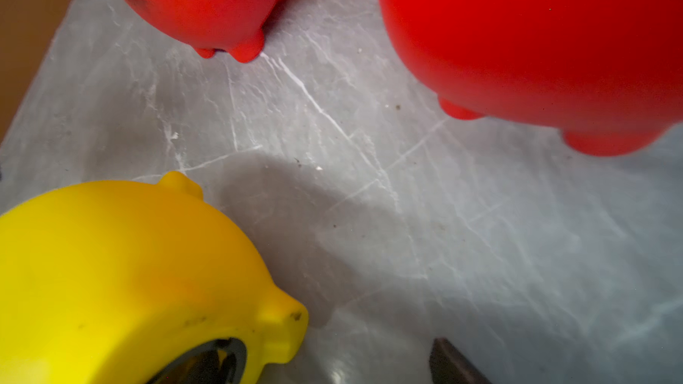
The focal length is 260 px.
### where's the red piggy bank at (579, 59) from the tool tip, lateral vertical and depth
(Unit: centimetres) Digits only. Positive means right and up and forward.
5.2, 9.0, -0.2

